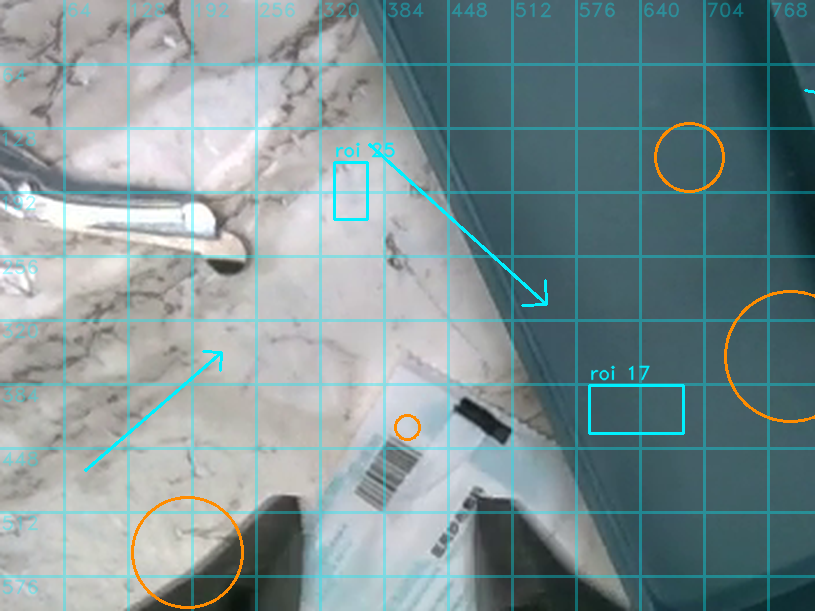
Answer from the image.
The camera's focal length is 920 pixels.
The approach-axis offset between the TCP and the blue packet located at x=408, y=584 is 40 millimeters.
